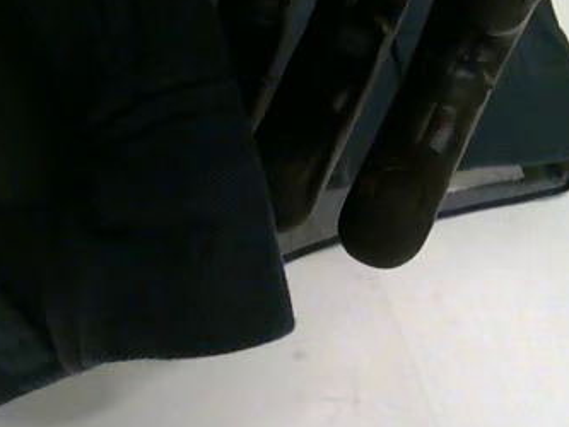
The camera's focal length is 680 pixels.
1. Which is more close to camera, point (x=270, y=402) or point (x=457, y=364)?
point (x=270, y=402)
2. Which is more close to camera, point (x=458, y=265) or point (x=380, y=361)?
point (x=380, y=361)
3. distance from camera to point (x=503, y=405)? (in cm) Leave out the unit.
27.8
